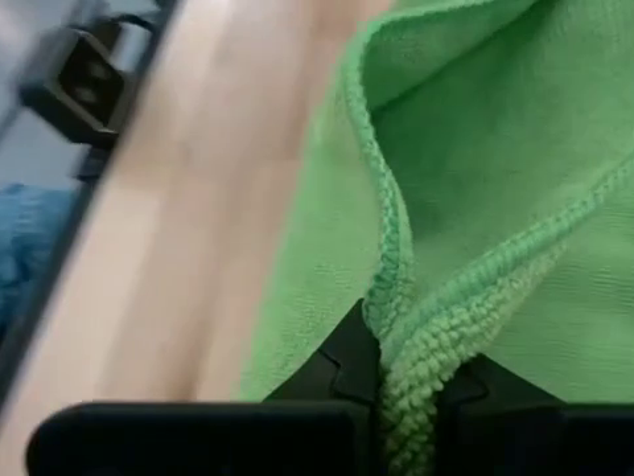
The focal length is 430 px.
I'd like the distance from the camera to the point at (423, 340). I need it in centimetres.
Depth: 7.7 centimetres.
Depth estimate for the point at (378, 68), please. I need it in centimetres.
It's 16.9 centimetres away.
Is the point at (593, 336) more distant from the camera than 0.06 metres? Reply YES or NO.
YES.
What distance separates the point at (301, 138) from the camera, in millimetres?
Around 219 millimetres.
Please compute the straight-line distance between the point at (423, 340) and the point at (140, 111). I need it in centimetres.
About 25.0 centimetres apart.
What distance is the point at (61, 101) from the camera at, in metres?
Somewhere near 0.224 metres.
